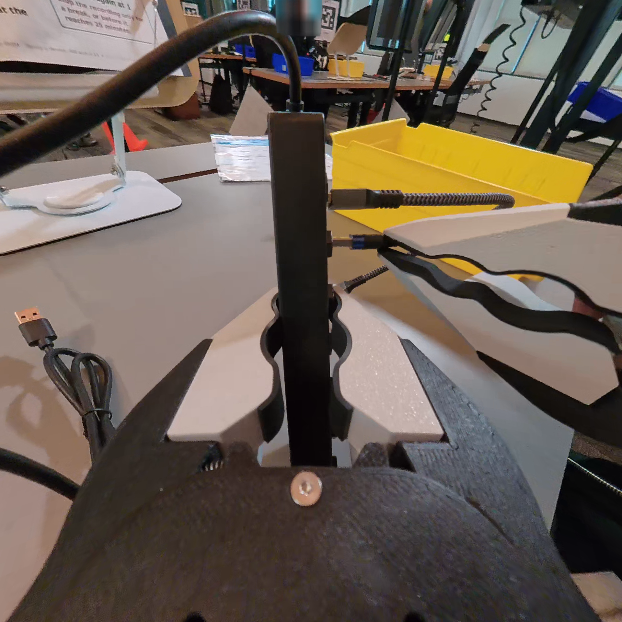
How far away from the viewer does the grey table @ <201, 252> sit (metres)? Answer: 0.307 metres
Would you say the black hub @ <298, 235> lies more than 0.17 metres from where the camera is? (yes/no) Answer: no
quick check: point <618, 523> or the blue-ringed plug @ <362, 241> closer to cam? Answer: the blue-ringed plug @ <362, 241>
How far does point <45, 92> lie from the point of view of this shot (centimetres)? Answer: 22.5 centimetres
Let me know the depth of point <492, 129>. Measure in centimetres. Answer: 461.0 centimetres
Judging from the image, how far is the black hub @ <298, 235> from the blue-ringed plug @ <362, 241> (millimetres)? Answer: 42 millimetres
